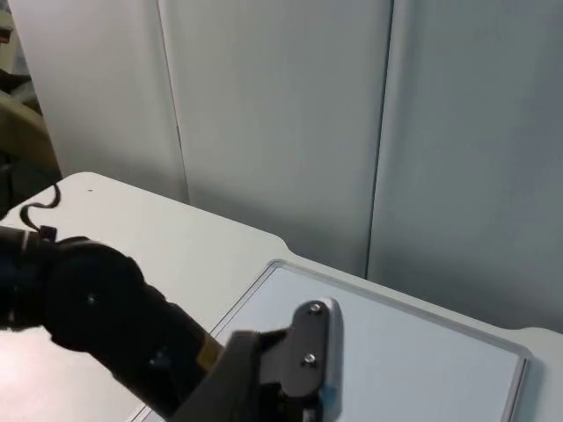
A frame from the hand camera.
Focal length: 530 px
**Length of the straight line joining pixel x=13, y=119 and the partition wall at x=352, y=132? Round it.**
about 148 cm

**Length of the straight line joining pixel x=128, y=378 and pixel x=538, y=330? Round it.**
about 64 cm

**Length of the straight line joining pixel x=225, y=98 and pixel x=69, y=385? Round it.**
about 50 cm

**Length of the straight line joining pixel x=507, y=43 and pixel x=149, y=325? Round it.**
about 53 cm

